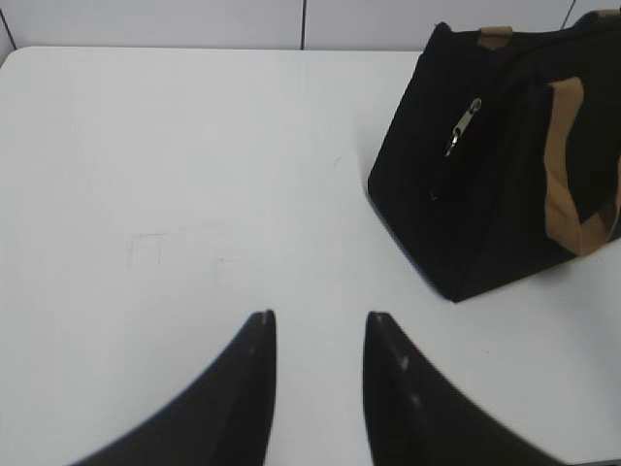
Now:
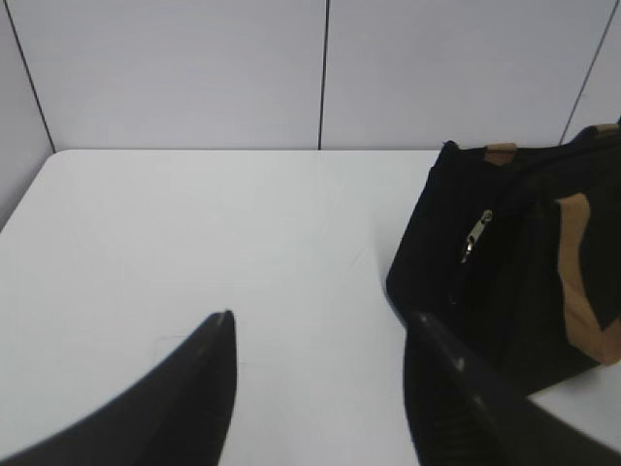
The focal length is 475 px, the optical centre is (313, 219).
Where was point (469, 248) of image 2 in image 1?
[454, 140]
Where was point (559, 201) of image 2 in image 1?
[553, 84]
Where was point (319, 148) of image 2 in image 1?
[302, 47]
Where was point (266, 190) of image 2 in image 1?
[245, 92]
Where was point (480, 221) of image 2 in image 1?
[468, 111]
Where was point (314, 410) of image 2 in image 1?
[294, 303]
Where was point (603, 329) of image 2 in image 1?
[581, 222]
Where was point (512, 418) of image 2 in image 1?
on the gripper
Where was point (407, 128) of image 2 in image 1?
[395, 27]
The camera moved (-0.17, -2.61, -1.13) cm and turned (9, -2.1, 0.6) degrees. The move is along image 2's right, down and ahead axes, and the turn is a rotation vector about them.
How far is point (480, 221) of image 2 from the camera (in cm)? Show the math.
Same point in image 1: (468, 111)
Lens distortion: small
Corrected for the turn = (468, 111) rotated by (-9, 2.1, -0.6) degrees = (483, 185)
Disparity in y = 185 − 221 = -36 px
Pixels from centre = 185 − 219 = -34 px
Depth = (focal length × move down − pixels from centre × move ahead) ÷ disparity = (475 × (-2.61) − (-34) × (-1.13)) ÷ (-36) = (-1239.75 − 38.42) ÷ (-36) = -1278.17 ÷ (-36) = 35.5 cm
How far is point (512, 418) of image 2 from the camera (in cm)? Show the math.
Same point in image 1: it moves with the camera, so can't triangulate
Depth ≈ 7.3 cm
